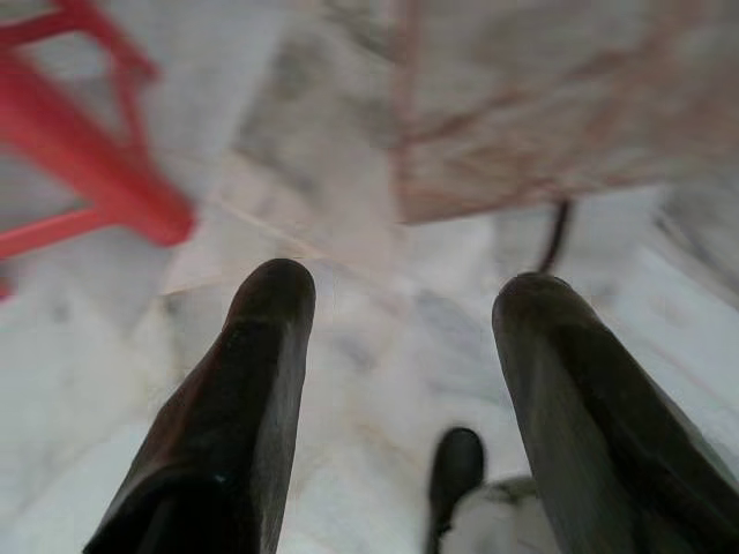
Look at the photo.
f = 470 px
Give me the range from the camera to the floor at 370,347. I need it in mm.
651 millimeters from the camera.
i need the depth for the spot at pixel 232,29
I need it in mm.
Estimated at 838 millimeters.
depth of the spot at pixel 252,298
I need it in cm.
Maybe 8.7 centimeters.
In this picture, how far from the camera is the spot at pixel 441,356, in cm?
It's about 64.7 centimeters away.
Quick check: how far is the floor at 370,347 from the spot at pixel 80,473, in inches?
Estimated: 16.5 inches.
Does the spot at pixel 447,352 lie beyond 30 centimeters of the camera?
Yes.
